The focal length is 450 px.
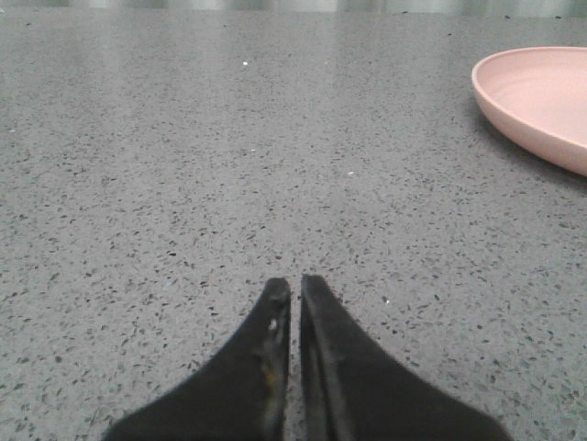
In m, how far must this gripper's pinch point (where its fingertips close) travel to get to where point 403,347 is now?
0.062

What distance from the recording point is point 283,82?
0.380 metres

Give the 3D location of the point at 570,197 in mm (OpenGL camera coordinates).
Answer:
(146, 3, -240)

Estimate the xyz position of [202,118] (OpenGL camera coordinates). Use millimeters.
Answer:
(-64, 59, -317)

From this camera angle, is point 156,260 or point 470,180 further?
point 470,180

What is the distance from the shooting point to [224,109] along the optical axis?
1.080 ft

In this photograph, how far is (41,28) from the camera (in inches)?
19.88

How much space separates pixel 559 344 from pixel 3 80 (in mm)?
419

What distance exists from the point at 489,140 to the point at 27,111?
1.035 feet

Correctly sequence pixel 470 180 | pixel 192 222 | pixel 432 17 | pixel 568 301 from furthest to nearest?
pixel 432 17 > pixel 470 180 > pixel 192 222 > pixel 568 301

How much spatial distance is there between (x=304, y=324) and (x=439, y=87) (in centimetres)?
31.9

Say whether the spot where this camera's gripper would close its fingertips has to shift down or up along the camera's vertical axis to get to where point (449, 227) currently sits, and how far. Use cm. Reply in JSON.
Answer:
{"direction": "up", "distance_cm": 2.1}

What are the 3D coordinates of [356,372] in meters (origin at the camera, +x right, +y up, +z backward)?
(0.009, -0.026, -0.069)

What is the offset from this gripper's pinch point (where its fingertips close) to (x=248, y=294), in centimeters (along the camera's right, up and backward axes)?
(-1.8, -0.4, -6.4)

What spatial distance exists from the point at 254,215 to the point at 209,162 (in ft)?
0.197

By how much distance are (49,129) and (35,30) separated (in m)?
0.273

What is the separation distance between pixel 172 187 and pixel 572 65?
327 mm

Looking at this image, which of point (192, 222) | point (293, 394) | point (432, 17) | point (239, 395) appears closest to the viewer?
point (239, 395)

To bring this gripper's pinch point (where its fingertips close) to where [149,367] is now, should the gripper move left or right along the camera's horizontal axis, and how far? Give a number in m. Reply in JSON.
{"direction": "left", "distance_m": 0.048}

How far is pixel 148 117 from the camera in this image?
31.6cm

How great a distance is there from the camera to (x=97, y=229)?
0.212 m

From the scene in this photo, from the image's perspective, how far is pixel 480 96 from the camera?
0.961 feet

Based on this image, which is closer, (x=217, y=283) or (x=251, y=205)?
(x=217, y=283)

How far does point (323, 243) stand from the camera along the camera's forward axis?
20.7 centimetres

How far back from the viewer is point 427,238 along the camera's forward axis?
21.1cm

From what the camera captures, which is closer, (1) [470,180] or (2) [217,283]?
(2) [217,283]

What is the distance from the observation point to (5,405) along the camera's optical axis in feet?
0.460
